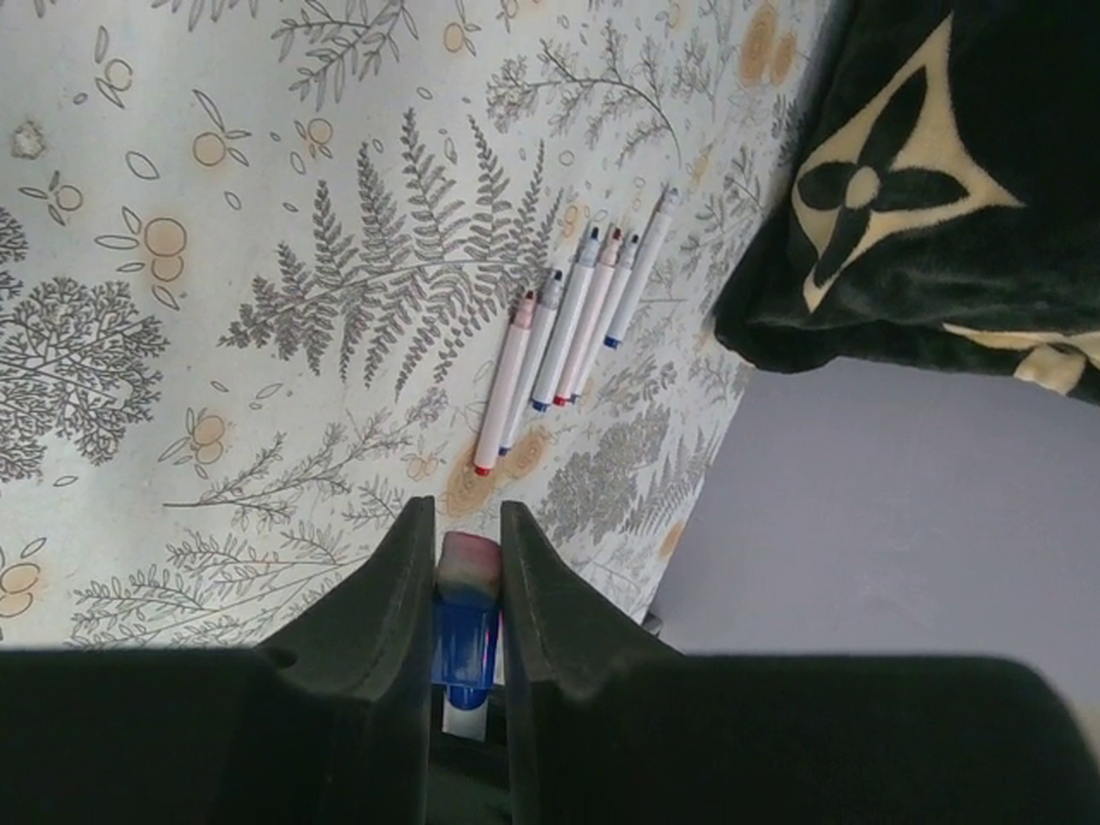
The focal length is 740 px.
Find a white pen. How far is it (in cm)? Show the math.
Position in the image: (648, 253)
Edges: (611, 348), (674, 188)
Apparent span = √((674 − 611)² + (348 − 188)²) = 172 px
Actual span ≈ 8.5 cm
Depth = focal length × actual span / apparent span = 740 × 8.5 / 172 = 36.6 cm
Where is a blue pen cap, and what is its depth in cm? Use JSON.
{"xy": [466, 626], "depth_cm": 13.5}
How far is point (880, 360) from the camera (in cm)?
54.2
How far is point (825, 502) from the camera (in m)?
0.661
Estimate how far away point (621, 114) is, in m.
0.312
